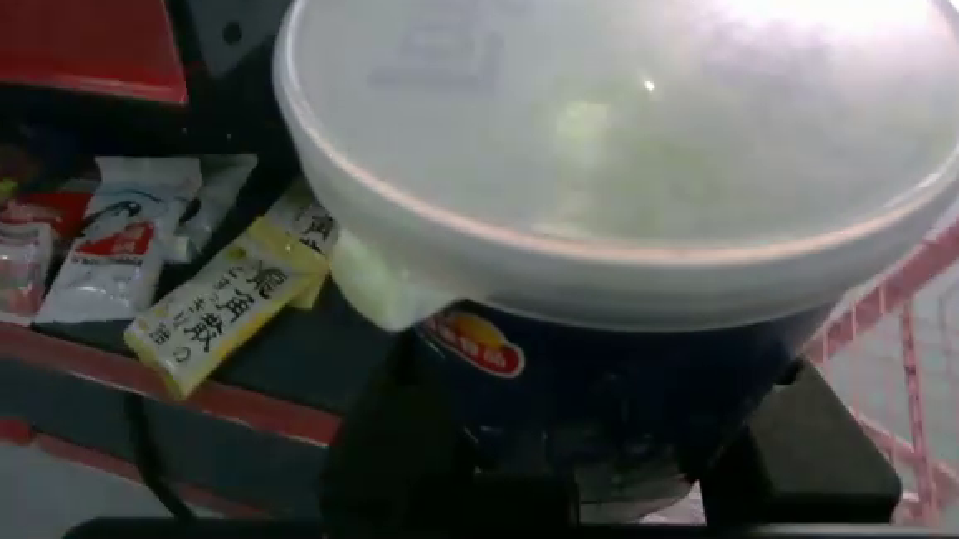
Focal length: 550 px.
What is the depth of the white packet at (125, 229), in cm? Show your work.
True size ≈ 21.1 cm
Opposite edges: (91, 321), (153, 158)
Size in pixels = √((153 - 91)² + (321 - 158)²) = 174 px
Distance = focal length × true size / size in pixels = 550 × 21.1 / 174 = 66.7 cm
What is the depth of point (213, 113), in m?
0.709
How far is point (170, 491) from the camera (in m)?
0.898
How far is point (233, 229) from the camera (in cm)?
69.0
